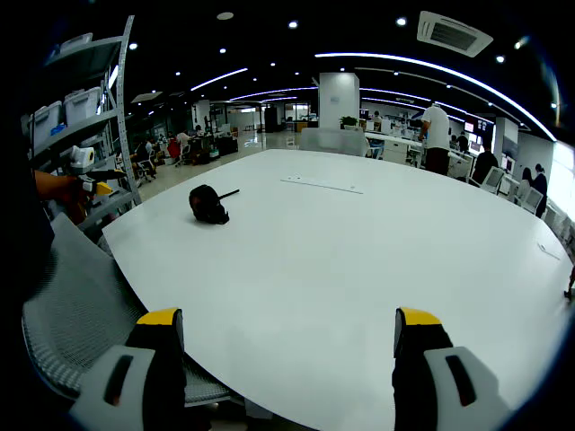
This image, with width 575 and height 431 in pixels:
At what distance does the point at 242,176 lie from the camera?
0.758 metres

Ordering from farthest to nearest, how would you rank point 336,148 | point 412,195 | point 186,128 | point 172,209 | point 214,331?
1. point 186,128
2. point 336,148
3. point 412,195
4. point 172,209
5. point 214,331

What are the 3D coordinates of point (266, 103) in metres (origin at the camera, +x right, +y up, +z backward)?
(-0.817, 4.089, -5.634)

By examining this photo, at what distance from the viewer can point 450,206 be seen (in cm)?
49.3

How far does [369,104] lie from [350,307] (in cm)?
726.8

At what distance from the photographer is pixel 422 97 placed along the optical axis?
161.79 inches

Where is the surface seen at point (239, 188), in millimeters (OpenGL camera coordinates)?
(-175, 115, -633)

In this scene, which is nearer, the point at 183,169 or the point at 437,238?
the point at 437,238

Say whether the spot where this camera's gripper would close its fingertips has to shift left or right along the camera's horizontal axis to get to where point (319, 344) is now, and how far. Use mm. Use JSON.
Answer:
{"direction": "right", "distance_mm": 31}

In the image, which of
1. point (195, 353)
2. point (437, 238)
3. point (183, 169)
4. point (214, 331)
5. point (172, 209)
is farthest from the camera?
point (183, 169)

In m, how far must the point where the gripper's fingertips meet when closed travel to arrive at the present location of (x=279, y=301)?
0.133

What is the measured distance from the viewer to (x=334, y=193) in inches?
22.38

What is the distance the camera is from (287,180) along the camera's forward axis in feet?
2.234

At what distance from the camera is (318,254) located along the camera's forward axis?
33.2 cm

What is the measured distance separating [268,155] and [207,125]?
4.958m

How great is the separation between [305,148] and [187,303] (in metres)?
1.250

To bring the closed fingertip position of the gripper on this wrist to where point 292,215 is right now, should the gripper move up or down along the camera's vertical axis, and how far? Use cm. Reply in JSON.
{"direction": "up", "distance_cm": 7.7}

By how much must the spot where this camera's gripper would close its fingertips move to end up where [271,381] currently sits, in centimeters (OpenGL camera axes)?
(-2.3, -10.9, -2.3)

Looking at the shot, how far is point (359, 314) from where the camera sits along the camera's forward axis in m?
0.219

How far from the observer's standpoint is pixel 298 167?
2.744 ft

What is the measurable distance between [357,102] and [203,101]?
16.895 feet

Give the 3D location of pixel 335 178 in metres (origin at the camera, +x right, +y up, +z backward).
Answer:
(0.174, 0.165, -0.696)

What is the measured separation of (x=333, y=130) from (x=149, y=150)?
4.698m

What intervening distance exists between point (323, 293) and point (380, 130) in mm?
5956

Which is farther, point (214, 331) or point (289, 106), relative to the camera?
point (289, 106)

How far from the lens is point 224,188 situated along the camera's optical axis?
64.4cm

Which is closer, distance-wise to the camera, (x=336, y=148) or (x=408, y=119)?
(x=336, y=148)
